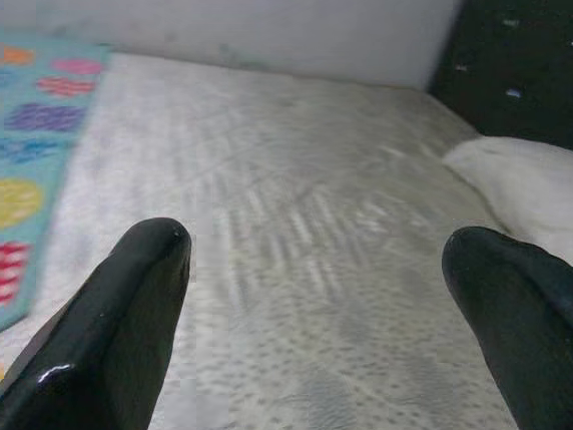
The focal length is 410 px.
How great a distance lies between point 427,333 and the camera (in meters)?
0.571

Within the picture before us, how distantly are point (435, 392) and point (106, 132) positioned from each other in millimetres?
774

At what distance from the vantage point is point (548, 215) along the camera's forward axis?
0.751 meters

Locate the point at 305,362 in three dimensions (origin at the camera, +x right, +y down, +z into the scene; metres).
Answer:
(0.023, 0.180, 0.491)

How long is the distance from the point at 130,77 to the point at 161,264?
1.202 m

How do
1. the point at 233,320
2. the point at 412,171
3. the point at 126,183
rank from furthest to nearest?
the point at 412,171, the point at 126,183, the point at 233,320

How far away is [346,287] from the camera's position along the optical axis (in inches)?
24.22

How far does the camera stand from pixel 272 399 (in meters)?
0.445

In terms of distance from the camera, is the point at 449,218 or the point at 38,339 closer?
the point at 38,339

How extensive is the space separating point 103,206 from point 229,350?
13.15 inches

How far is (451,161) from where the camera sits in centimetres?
110.2

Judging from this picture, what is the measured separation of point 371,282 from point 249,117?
622 millimetres

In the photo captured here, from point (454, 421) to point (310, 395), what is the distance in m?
0.173

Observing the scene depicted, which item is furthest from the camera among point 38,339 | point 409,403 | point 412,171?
point 412,171

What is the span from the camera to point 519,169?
0.873 meters

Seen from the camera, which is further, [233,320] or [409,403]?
[233,320]

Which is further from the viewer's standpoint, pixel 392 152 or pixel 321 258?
pixel 392 152

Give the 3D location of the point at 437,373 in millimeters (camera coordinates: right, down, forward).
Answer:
(196, 206, 516)

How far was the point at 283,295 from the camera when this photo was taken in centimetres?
57.5

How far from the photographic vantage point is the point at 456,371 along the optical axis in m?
0.526

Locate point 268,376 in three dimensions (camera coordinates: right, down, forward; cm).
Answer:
(-2.0, 18.7, 46.7)

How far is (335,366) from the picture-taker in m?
0.495

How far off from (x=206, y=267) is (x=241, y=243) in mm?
79
